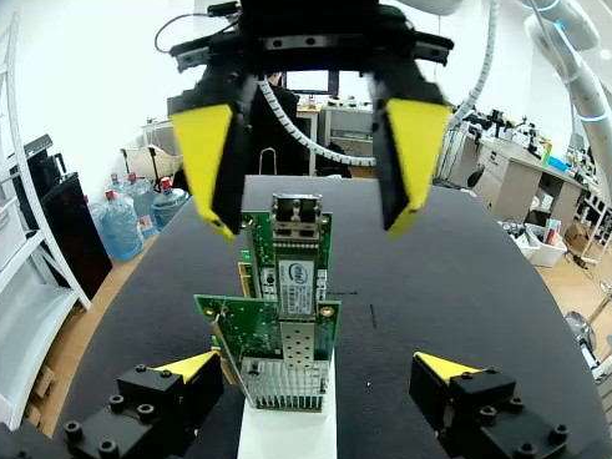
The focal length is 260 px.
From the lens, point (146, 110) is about 2.21 metres away.
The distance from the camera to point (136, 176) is 1.81 metres.
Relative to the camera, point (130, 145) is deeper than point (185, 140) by 1.97 metres.
